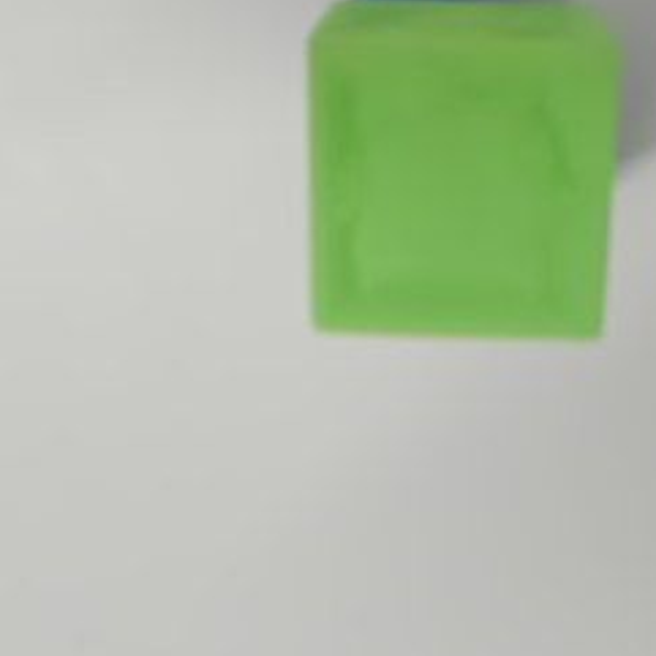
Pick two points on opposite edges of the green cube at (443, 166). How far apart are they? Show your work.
True size ≈ 5.1 cm
Edge pixels: (314, 163), (610, 171)
Size in the image = √((610 − 314)² + (171 − 163)²) = 296 px
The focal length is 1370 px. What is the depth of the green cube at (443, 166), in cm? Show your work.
Distance from the camera = focal length × true size / size in the image = 1370 × 5.1 / 296 = 23.6 cm
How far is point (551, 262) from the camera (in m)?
0.243
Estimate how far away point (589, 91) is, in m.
0.234
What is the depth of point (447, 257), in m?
0.243
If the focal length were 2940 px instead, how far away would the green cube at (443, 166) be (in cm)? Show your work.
Distance from the camera = focal length × true size / size in the image = 2940 × 5.1 / 296 = 50.7 cm
